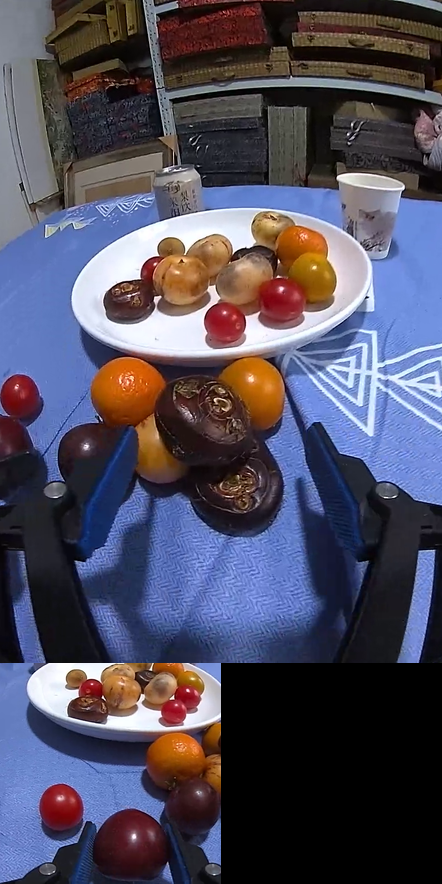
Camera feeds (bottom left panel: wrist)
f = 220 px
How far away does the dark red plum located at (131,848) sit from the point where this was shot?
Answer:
9.6 centimetres.
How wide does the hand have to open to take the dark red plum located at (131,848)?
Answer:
3.7 centimetres.
